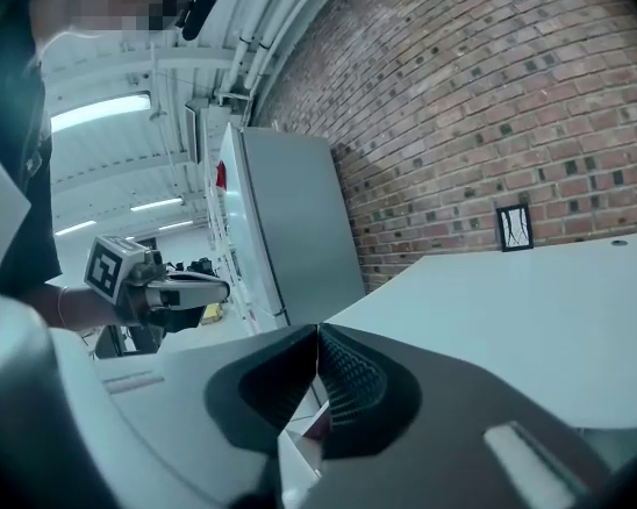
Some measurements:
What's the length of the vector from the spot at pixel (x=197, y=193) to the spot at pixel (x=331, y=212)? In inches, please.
153.1 inches
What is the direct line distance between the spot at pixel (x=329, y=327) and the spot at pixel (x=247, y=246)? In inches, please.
28.8 inches
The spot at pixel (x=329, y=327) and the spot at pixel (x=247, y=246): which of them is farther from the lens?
The spot at pixel (x=247, y=246)
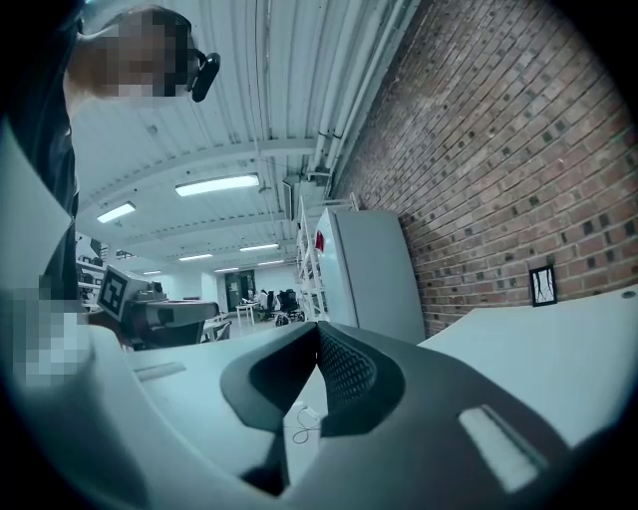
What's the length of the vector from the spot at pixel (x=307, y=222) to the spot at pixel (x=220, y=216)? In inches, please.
104.1 inches
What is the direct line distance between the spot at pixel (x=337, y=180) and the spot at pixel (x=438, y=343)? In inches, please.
92.1 inches
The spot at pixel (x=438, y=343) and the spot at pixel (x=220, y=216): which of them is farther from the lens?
The spot at pixel (x=220, y=216)
